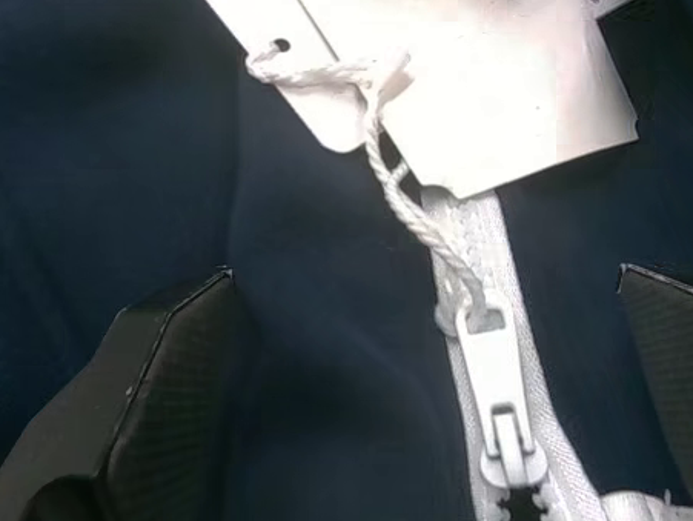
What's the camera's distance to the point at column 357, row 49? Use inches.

4.5

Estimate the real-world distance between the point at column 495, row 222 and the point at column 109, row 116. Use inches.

2.8

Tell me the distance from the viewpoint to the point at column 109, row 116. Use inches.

4.2

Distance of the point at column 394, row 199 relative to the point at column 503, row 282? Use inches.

0.9

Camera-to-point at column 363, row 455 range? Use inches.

3.7

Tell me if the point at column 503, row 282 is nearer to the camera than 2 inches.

No.

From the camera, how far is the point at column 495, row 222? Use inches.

4.2

